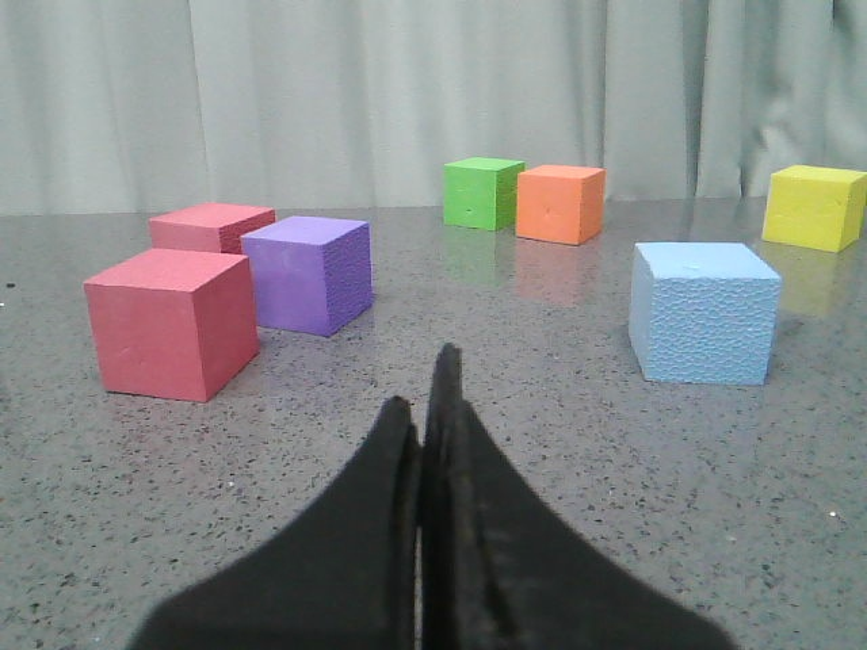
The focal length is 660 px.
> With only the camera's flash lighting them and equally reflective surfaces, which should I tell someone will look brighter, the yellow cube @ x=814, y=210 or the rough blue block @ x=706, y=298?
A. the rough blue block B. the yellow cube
A. the rough blue block
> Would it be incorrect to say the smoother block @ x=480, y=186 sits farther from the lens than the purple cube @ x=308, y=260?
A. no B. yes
A. no
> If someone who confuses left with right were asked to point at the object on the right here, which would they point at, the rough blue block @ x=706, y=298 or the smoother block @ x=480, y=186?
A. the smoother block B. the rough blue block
A. the smoother block
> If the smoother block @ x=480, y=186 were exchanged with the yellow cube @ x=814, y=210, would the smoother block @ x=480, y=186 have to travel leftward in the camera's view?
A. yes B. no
B. no
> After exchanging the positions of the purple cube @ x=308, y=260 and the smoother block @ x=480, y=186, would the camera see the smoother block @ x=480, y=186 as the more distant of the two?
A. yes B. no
B. no
